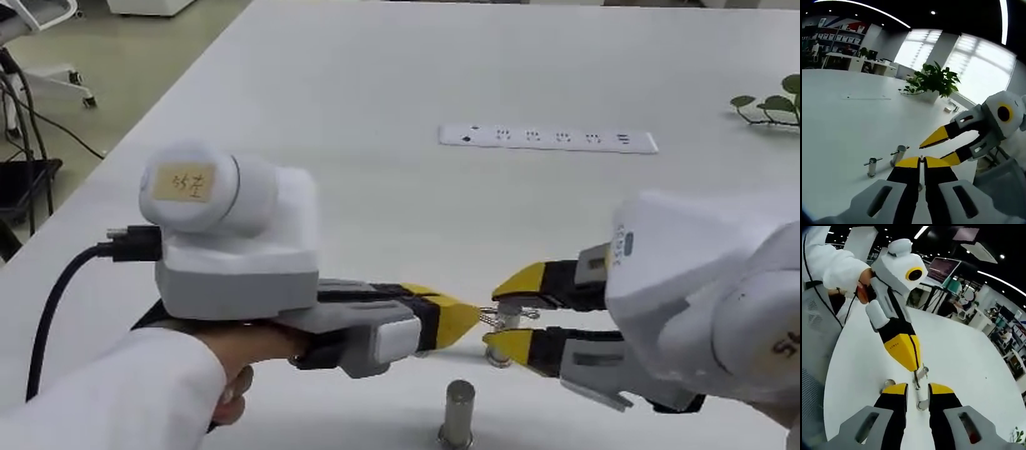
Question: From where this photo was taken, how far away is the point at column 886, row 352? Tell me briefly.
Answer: Maybe 0.276 meters.

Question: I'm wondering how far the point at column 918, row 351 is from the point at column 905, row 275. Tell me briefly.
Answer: Close to 0.110 meters.

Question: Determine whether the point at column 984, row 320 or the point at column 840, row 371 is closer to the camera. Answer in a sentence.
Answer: The point at column 840, row 371 sits closer.

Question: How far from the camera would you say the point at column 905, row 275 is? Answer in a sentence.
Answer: The depth is 0.120 meters.

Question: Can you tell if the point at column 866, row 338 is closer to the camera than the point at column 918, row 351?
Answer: No.

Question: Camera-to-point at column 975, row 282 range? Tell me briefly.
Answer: Maybe 4.240 meters.

